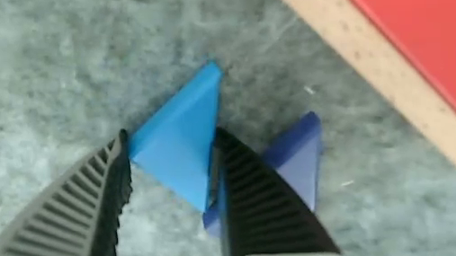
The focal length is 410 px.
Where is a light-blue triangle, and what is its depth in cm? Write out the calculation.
Pixel: (170, 147)
Edge pixels: (140, 129), (213, 137)
Size in the image = √((213 - 140)² + (137 - 129)²) = 73 px
Real size ≈ 2.1 cm
Distance from the camera = focal length · real size / size in the image = 410 · 2.1 / 73 = 11.8 cm
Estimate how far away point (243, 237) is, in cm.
8.4
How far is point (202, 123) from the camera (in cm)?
11.0
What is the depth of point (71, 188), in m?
0.097
